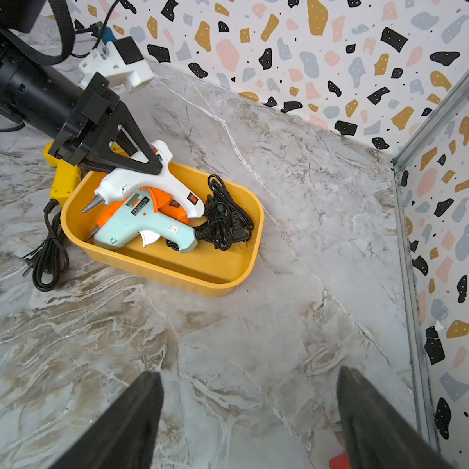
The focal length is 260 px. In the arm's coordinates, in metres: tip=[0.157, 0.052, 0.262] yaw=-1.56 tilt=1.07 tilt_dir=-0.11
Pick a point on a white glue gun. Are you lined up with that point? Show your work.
White glue gun: at (122, 181)
Where the gripper would land if lowered vertically: (206, 409)
Offset right in the picture ~ -0.124 m
Offset up in the picture ~ 0.202 m
Picture right, in the arm's axes = (cos(yaw), sin(yaw)) = (cos(-1.56), sin(-1.56)) = (0.011, -1.000)
Picture up, in the arm's axes = (-sin(yaw), cos(yaw)) = (1.000, 0.011)
Move = offset right * picture right + offset up * picture up = -0.124 * (0.011, -1.000) + 0.202 * (1.000, 0.011) = (0.201, 0.126) m
Goal = tip + move = (0.157, 0.052) + (0.201, 0.126) = (0.358, 0.178) m
Distance to move = sqrt(0.201**2 + 0.126**2) = 0.237 m
Lined up (within 0.02 m)? 0.237 >= 0.02, so no
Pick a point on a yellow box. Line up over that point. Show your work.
Yellow box: at (208, 271)
Where the gripper would land if lowered vertically: (206, 409)
Offset right in the picture ~ -0.013 m
Offset up in the picture ~ 0.161 m
Picture right, in the arm's axes = (cos(yaw), sin(yaw)) = (cos(-1.56), sin(-1.56)) = (0.011, -1.000)
Picture up, in the arm's axes = (-sin(yaw), cos(yaw)) = (1.000, 0.011)
Move = offset right * picture right + offset up * picture up = -0.013 * (0.011, -1.000) + 0.161 * (1.000, 0.011) = (0.161, 0.015) m
Goal = tip + move = (0.157, 0.052) + (0.161, 0.015) = (0.318, 0.067) m
Distance to move = sqrt(0.161**2 + 0.015**2) = 0.162 m
Lined up already (within 0.02 m)? 0.162 >= 0.02, so no
